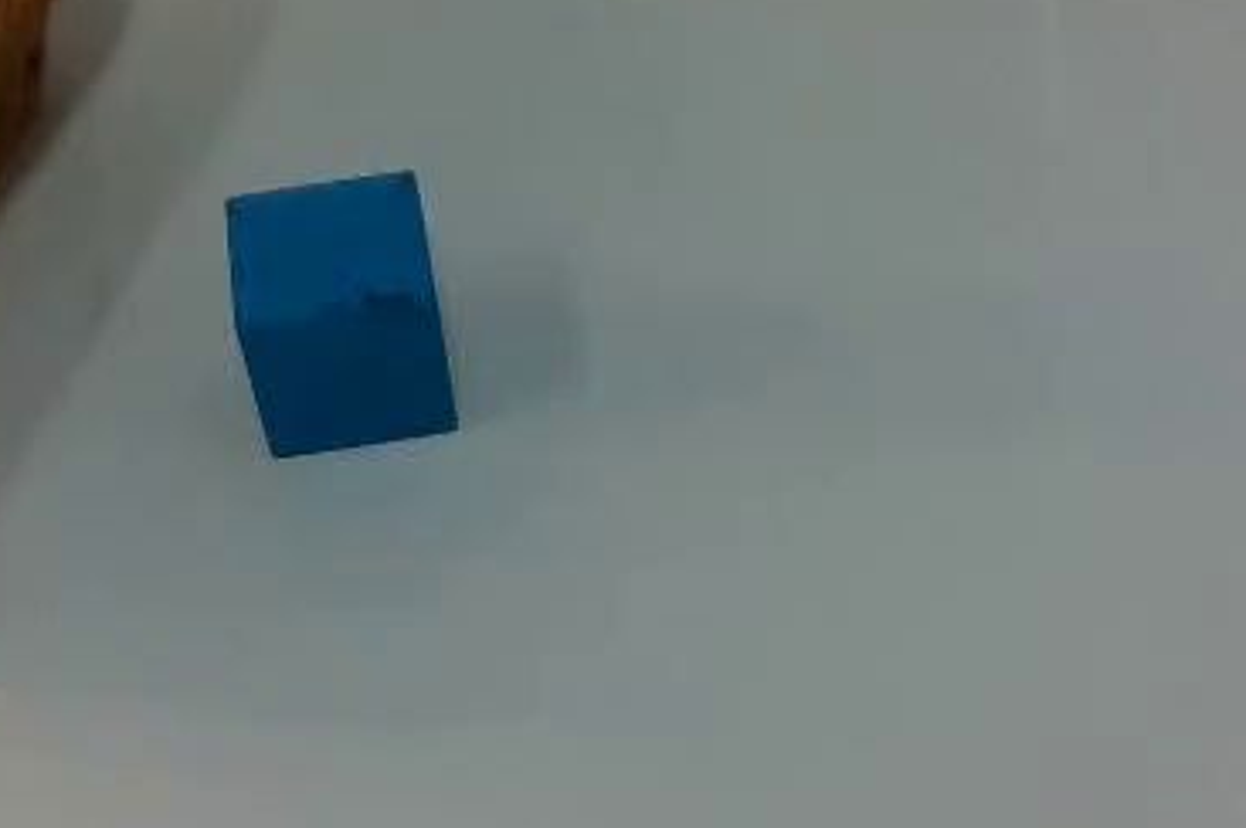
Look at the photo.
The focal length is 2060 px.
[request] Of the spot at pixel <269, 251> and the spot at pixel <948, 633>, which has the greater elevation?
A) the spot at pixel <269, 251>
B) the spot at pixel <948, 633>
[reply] A
